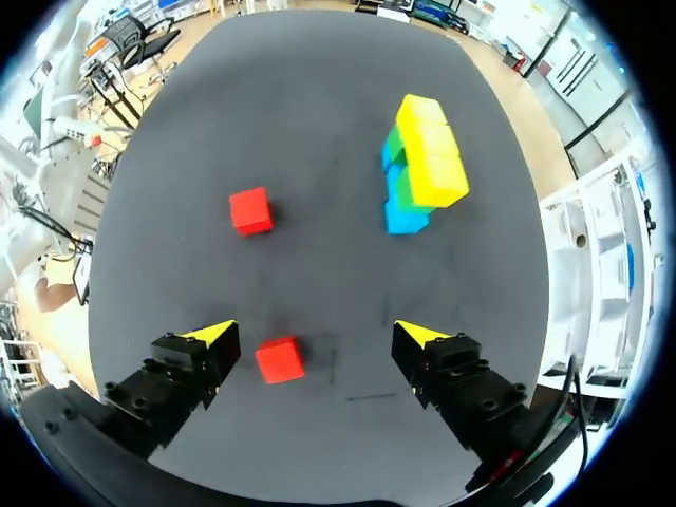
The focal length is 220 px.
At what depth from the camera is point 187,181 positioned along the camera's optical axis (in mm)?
212

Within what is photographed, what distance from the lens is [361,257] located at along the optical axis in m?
0.200

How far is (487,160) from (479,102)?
0.146m

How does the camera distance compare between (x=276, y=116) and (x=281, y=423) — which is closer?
(x=281, y=423)

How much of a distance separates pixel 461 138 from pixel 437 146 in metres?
0.171

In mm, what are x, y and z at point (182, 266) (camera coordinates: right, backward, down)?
(-143, -192, 20)

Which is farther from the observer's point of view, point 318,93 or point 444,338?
point 318,93

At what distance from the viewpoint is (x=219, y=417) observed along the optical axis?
0.160m

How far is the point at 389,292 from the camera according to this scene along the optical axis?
19.4 centimetres

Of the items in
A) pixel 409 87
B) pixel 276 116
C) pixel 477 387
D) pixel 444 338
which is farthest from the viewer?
pixel 409 87

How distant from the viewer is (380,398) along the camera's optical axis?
0.172m

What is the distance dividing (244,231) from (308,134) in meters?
0.130

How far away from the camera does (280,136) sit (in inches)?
8.88

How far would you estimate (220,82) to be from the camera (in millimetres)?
250

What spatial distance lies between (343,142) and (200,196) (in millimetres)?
166

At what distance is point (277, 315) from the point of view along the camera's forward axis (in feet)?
0.612

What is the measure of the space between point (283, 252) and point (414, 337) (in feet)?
0.461

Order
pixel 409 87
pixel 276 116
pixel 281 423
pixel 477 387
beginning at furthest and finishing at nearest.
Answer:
1. pixel 409 87
2. pixel 276 116
3. pixel 281 423
4. pixel 477 387

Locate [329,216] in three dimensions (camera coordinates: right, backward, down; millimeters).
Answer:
(4, -207, -28)

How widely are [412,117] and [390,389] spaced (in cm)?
23.7

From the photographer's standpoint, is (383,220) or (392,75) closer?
(383,220)

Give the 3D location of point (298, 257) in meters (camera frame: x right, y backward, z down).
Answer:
(-0.023, -0.198, 0.010)

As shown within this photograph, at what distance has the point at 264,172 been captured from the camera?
0.705 feet
